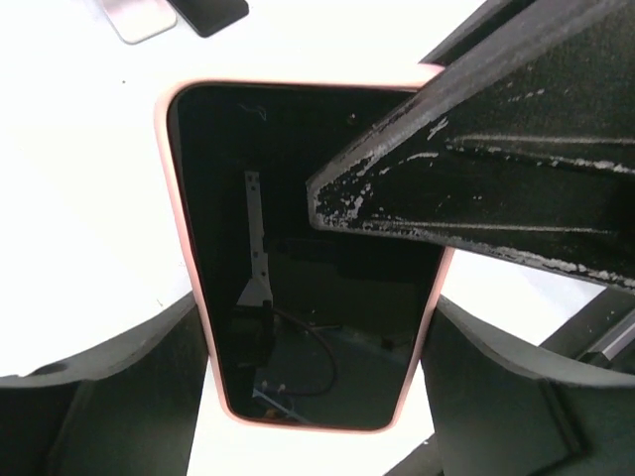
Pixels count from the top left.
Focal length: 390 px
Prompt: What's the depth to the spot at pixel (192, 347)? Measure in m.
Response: 0.115 meters

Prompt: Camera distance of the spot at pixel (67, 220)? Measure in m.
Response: 0.370 meters

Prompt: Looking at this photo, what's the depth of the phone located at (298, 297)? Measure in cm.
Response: 11.8 centimeters

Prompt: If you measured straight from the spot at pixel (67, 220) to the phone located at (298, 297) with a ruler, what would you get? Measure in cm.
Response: 34.8 centimeters

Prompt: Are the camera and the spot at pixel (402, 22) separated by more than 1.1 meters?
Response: no

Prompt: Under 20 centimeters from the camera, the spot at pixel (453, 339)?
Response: yes

